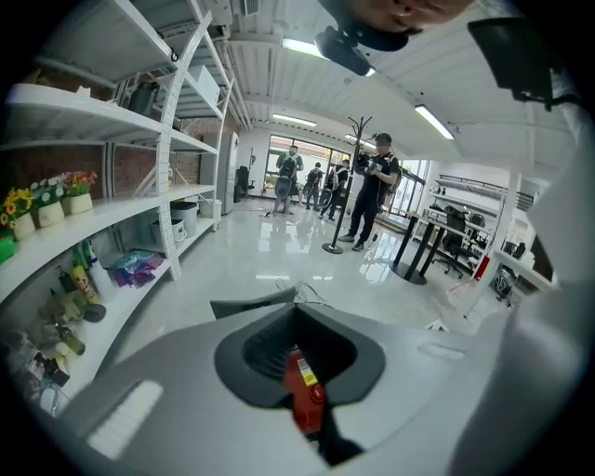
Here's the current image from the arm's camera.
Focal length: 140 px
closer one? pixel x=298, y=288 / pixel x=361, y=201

pixel x=298, y=288

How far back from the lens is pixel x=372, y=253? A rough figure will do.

around 6 ft

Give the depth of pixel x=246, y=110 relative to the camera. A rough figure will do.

around 10 ft

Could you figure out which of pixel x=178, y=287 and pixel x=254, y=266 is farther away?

pixel x=254, y=266

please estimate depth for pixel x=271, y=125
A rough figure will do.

around 13 ft

